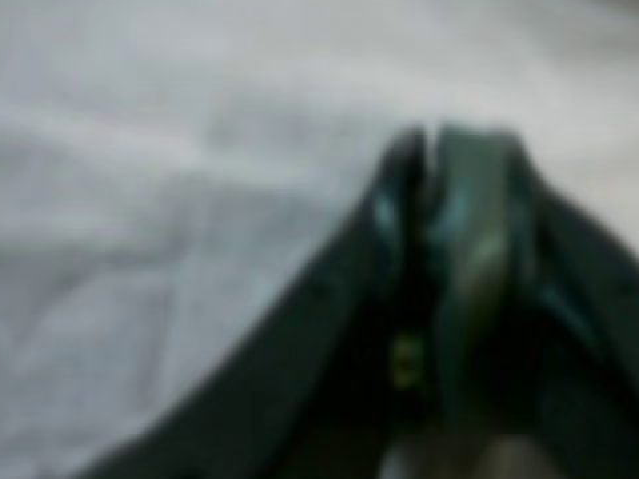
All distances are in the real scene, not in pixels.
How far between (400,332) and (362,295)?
0.049 feet

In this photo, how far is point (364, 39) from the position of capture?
126 mm

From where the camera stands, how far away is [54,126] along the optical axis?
136mm

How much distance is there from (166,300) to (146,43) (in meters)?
0.044

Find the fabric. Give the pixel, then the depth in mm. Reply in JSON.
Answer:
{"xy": [479, 16], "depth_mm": 121}

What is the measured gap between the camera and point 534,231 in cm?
8.9

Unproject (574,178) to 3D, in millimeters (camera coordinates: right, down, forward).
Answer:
(43, -10, 117)

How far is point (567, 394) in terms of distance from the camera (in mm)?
83

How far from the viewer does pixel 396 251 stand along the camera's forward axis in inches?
3.64

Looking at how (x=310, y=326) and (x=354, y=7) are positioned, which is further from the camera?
(x=354, y=7)

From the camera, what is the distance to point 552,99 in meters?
0.119

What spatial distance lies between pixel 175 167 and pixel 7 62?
3.4 centimetres

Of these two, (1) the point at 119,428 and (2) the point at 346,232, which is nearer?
(2) the point at 346,232

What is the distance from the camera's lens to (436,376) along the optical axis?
97mm

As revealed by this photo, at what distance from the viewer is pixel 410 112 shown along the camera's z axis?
4.87 inches

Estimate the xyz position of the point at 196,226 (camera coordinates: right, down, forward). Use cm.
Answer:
(-2.0, -0.2, 13.1)

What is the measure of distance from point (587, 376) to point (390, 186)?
3.6cm
